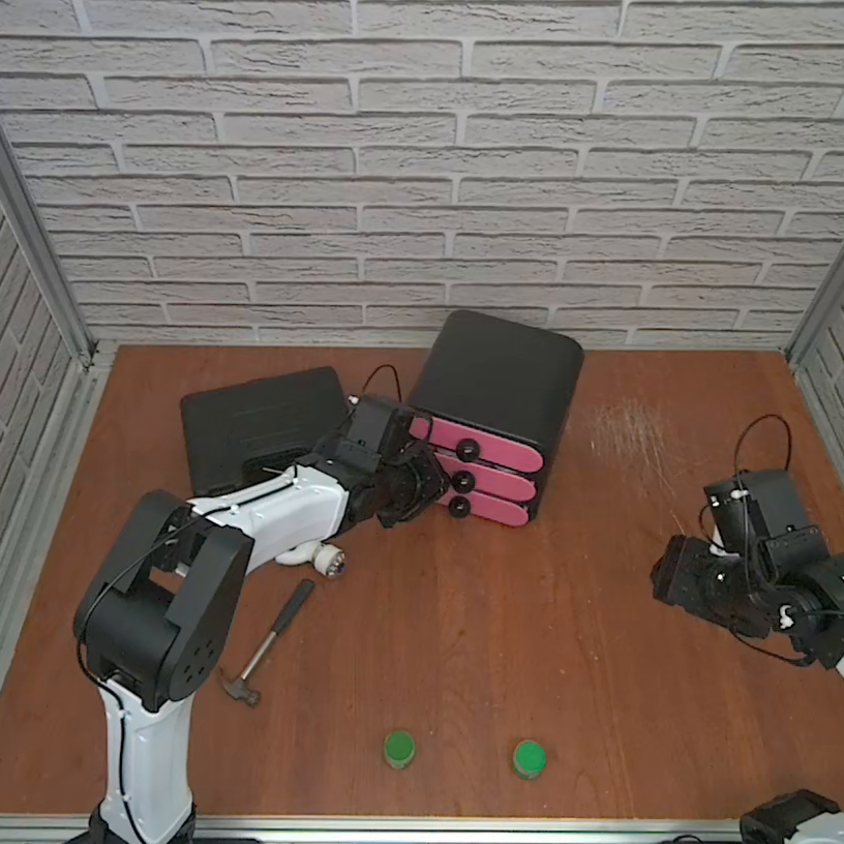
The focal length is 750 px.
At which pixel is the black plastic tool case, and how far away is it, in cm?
(244, 419), 107.0 cm
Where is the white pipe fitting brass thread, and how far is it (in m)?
(330, 559), 0.948 m
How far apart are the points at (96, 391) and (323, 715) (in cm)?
64.7
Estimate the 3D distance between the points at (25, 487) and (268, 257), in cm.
49.5
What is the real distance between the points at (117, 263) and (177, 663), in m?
0.801
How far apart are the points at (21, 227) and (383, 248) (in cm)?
51.3
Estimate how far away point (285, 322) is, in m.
1.234
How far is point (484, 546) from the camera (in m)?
1.001
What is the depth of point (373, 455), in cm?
77.6
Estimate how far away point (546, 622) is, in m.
0.940
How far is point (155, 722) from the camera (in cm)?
53.2
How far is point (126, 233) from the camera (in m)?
1.101
